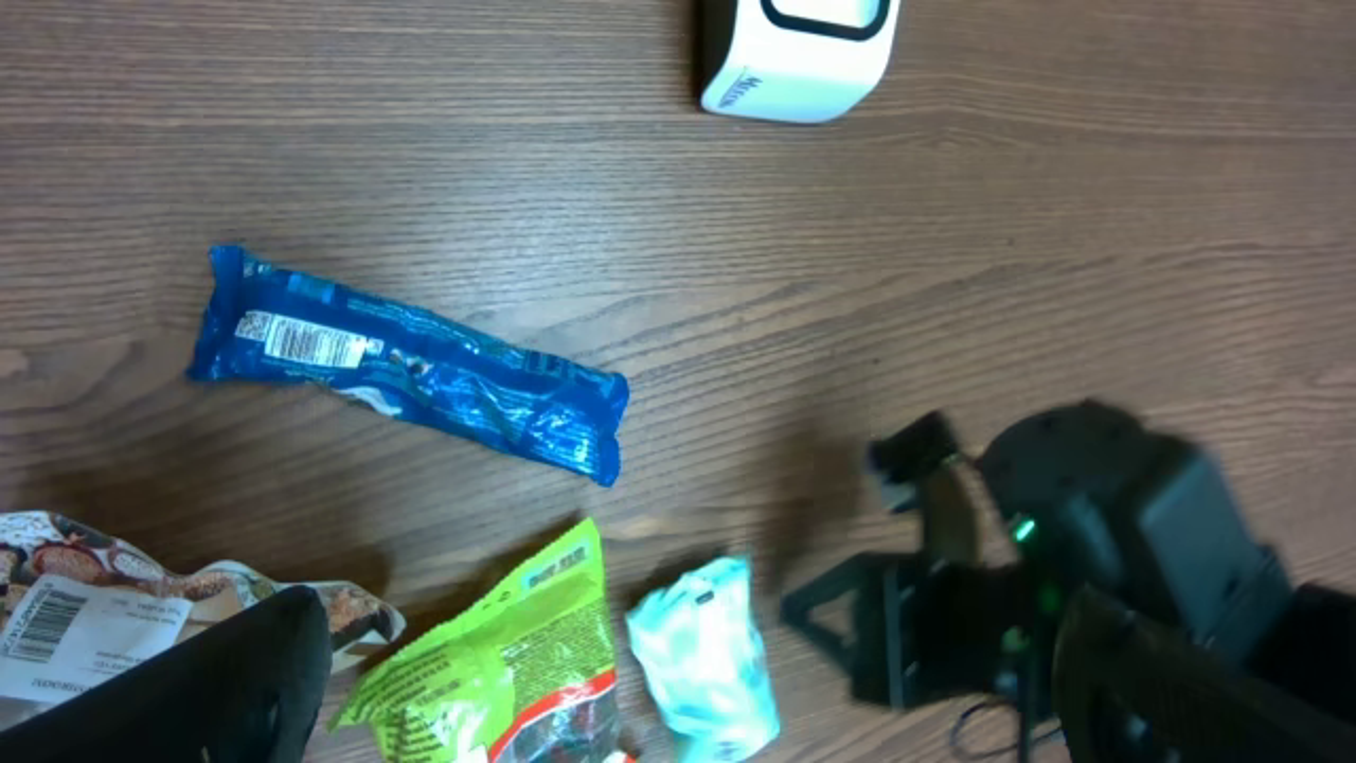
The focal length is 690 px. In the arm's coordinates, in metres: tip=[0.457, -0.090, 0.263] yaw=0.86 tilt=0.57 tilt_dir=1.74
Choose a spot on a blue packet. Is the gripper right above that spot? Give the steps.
Blue packet: at (299, 329)
Spot straight below the gripper: (480, 439)
Offset right in the image ≈ -0.074 m
Offset up in the image ≈ 0.050 m
Image right, in the arm's axes = (cos(yaw), sin(yaw)) = (cos(0.86), sin(0.86)) = (0.652, 0.758)
Image up, in the arm's axes = (-sin(yaw), cos(yaw)) = (-0.758, 0.652)
Move = offset right × image right + offset up × image up = -0.074 × (0.652, 0.758) + 0.050 × (-0.758, 0.652) = (-0.086, -0.023) m
Target = tip + move = (0.457, -0.090) + (-0.086, -0.023) = (0.371, -0.113) m
Distance to move = √((-0.086)² + (-0.023)²) = 0.089 m
Lined up (within 0.02 m)? 0.089 ≥ 0.02, so no
